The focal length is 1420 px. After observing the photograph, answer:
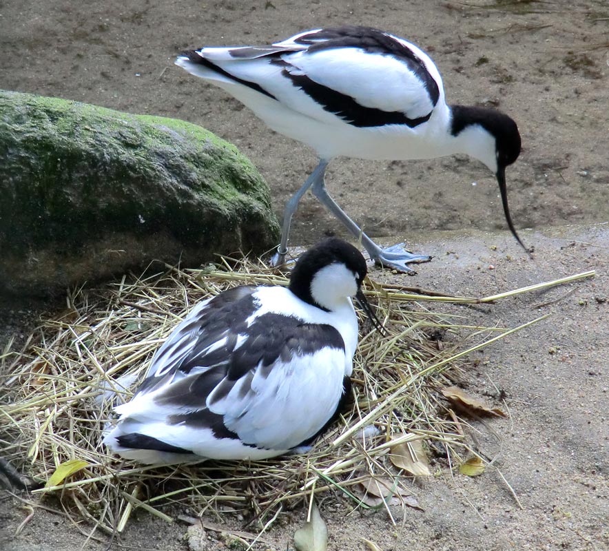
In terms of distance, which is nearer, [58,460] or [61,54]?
[58,460]

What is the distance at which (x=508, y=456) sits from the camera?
212 inches

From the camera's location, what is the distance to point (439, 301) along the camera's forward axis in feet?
22.6

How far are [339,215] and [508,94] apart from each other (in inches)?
155

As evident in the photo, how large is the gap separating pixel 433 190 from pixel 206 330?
4559 mm

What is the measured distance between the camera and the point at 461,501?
4.98 meters

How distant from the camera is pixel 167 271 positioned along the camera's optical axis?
22.4 ft

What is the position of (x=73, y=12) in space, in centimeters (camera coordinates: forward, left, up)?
(1296, 212, 241)

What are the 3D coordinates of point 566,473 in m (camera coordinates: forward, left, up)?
(5.21, -0.97, -0.73)

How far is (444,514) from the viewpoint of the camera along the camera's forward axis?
15.9 ft

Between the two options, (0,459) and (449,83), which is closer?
(0,459)

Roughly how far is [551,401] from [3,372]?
7.36 feet

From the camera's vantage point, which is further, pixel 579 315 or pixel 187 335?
pixel 579 315

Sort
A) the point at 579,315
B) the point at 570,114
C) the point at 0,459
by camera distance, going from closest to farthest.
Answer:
the point at 0,459 → the point at 579,315 → the point at 570,114

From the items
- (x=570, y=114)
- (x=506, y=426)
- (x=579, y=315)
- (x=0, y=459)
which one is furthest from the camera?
(x=570, y=114)

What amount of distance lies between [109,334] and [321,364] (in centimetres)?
132

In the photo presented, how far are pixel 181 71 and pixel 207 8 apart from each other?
187 centimetres

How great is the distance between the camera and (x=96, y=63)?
11625 mm

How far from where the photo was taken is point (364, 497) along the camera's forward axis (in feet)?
16.4

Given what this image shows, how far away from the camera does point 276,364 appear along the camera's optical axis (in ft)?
16.3

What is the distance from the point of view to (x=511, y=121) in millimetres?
7133

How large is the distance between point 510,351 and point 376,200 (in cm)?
311

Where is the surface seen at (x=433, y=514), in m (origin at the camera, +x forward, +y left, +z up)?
(4.87, -0.44, -0.82)
